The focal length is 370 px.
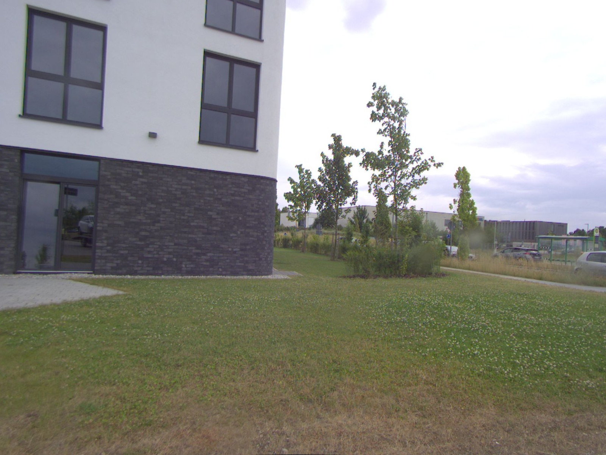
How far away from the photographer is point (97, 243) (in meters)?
9.42

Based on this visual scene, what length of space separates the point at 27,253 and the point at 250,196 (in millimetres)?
5806

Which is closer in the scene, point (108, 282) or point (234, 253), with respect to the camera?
point (108, 282)

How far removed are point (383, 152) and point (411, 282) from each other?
16.3 ft

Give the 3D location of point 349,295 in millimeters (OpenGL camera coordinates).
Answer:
(968, -1366, -7783)

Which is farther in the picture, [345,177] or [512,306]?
[345,177]

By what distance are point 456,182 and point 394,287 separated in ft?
54.9

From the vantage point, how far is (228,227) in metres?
10.8

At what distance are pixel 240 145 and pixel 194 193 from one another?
76.3 inches

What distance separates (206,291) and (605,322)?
7116mm

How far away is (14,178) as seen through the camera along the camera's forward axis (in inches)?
346

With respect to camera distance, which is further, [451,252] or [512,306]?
[451,252]

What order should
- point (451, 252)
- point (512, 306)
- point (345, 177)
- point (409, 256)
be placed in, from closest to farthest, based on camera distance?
point (512, 306), point (409, 256), point (345, 177), point (451, 252)

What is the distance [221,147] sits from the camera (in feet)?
35.0

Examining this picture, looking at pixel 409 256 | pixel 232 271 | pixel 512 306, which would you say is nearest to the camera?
pixel 512 306

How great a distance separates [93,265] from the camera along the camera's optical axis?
9385mm

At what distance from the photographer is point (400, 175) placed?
13.4 metres

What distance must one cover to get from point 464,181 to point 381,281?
1616 centimetres

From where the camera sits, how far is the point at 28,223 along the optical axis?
928 centimetres

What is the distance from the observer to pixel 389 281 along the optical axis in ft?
32.9

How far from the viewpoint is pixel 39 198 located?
927cm

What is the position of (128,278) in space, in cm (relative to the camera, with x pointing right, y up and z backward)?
(-410, -114, -872)

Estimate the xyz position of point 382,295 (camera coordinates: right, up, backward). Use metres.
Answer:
(1.68, -1.37, -7.85)
